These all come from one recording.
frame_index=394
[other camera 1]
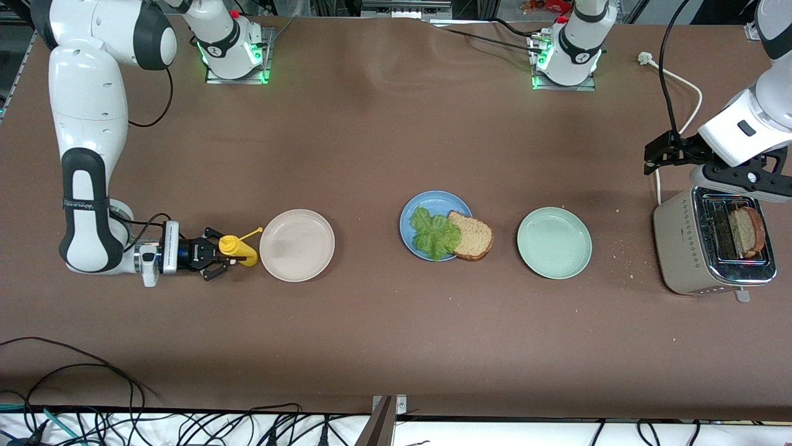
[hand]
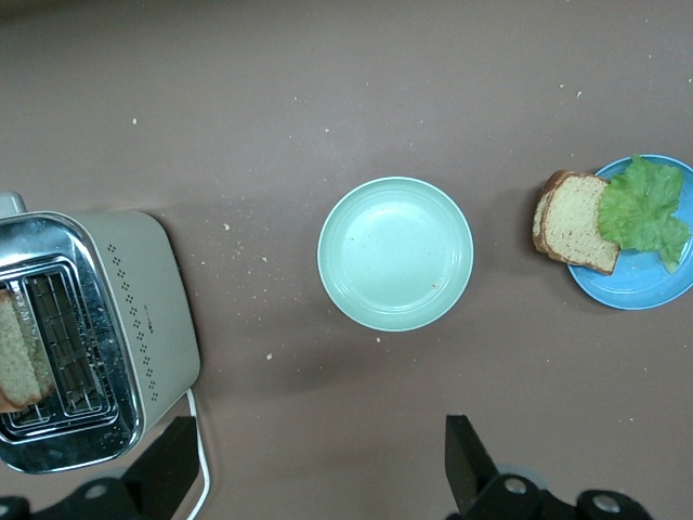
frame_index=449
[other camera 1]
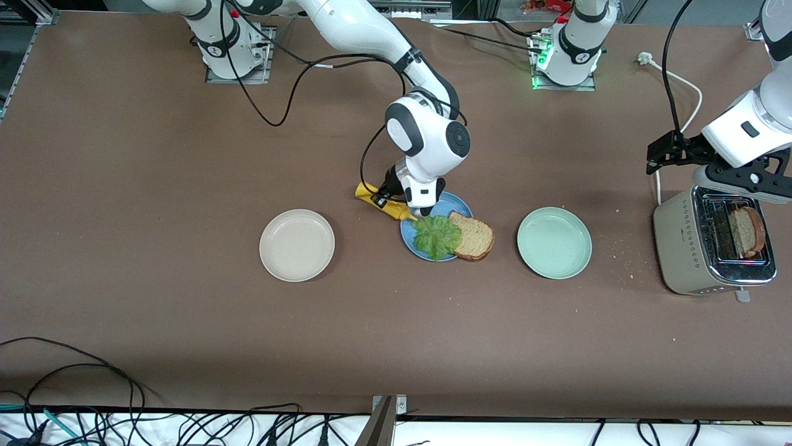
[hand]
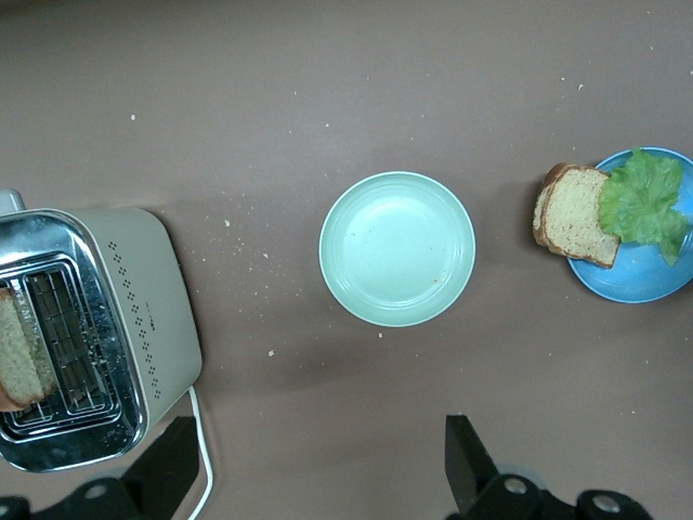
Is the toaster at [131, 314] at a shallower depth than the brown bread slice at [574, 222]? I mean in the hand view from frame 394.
yes
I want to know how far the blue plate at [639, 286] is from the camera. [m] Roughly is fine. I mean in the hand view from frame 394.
approximately 0.55 metres
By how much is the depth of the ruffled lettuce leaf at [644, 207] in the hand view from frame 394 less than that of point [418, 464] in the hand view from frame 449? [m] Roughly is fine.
0.11 metres
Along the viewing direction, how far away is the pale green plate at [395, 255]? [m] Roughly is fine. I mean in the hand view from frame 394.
approximately 0.55 metres
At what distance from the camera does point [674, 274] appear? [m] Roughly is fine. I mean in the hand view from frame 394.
approximately 0.55 metres
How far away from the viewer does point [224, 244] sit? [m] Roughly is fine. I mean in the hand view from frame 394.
approximately 0.55 metres
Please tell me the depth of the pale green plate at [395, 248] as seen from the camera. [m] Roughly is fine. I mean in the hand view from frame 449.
approximately 0.55 metres
